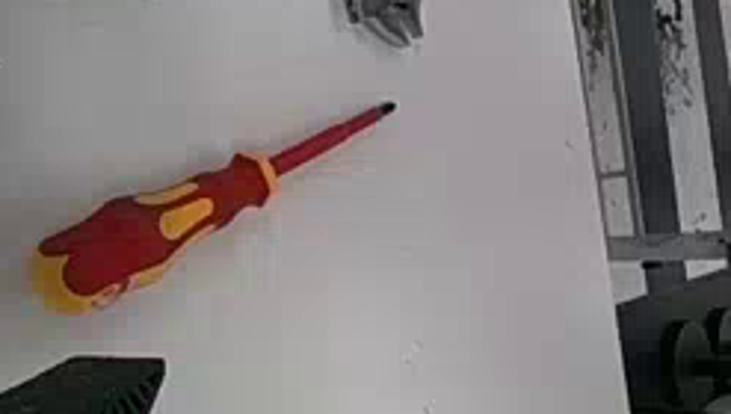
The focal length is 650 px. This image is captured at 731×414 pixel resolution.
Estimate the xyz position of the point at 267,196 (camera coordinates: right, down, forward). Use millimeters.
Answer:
(-41, -5, 278)

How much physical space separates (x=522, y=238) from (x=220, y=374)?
22.9cm

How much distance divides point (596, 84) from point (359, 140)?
1822 mm

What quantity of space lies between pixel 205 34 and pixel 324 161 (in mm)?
84

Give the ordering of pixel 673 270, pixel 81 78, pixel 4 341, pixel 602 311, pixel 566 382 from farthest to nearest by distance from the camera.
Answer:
pixel 673 270 → pixel 602 311 → pixel 566 382 → pixel 81 78 → pixel 4 341

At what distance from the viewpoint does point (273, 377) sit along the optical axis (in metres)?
0.30

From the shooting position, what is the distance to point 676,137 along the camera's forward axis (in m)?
2.37

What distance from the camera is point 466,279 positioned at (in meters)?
0.39

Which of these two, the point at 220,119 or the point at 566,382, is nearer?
the point at 220,119

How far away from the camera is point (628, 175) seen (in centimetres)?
165.3

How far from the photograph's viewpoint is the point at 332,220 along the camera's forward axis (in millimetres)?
327

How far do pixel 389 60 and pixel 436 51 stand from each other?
4.1 centimetres

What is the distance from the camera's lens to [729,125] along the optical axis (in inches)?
107.35

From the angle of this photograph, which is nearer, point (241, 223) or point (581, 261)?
point (241, 223)

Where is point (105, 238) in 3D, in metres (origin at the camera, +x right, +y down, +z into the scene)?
(-0.088, 0.010, 0.224)

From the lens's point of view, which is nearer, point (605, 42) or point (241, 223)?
point (241, 223)

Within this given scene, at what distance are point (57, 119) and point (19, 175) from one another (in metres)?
0.03

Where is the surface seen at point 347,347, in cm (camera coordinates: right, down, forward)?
(-0.9, 7.0, 32.8)

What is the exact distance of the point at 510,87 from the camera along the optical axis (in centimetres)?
43.5

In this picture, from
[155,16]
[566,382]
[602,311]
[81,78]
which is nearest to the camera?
[81,78]

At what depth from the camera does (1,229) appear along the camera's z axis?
23.2 cm

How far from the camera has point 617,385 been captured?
49.1cm

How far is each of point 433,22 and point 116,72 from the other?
7.85 inches
